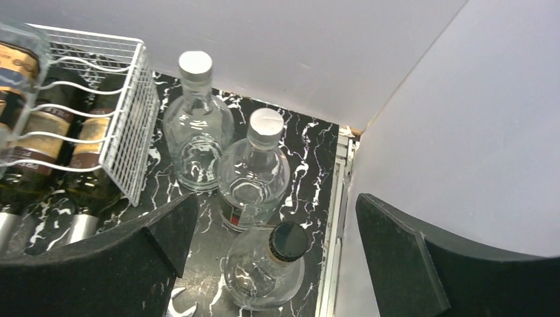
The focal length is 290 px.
For the wine bottle seen at (x=92, y=191), what's the left/right correction for the gripper?
(A) left 24.8 cm (B) right 24.8 cm

A

How far left/right must the TCP travel to sit in line with the ribbed black cap seen at (x=288, y=241)?

right 0.8 cm

How far is the wine bottle seen at (x=92, y=191) beyond where the jaws currently end, along the gripper axis?
(A) 13.5 cm (B) 28.1 cm (C) 58.5 cm

A

